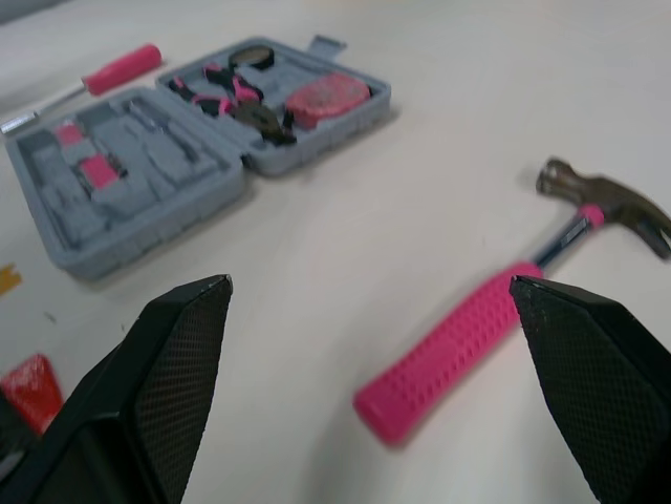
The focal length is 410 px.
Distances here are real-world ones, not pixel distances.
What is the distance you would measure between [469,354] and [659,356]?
0.101 metres

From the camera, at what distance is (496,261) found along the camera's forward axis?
0.190m

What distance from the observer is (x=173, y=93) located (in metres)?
0.337

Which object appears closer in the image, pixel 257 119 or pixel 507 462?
pixel 507 462

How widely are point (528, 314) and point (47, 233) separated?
26.7 centimetres

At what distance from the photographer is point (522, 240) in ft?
0.637

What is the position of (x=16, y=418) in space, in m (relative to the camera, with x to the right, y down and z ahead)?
(-0.141, 0.075, 0.180)

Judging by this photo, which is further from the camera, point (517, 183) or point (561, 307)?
point (517, 183)

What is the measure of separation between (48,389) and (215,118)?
0.678 ft

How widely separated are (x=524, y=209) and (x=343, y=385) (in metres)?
0.127

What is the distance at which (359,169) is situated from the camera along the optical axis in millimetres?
252

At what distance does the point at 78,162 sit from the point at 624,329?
33.4cm

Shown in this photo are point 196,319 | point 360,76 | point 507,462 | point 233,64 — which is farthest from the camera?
point 233,64

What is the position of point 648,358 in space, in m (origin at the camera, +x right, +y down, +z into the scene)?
(0.049, 0.017, 0.062)

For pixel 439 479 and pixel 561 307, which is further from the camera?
pixel 439 479

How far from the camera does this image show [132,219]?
9.35 inches

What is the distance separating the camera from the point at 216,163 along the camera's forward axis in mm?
266

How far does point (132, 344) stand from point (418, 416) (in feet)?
0.374

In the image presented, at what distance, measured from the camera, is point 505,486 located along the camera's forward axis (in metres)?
0.131

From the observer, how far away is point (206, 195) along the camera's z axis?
246mm

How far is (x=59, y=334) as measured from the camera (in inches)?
8.28

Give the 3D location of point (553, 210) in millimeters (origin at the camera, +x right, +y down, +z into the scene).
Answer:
(110, -20, 203)

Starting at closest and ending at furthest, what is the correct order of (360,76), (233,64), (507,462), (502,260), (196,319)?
(196,319), (507,462), (502,260), (360,76), (233,64)
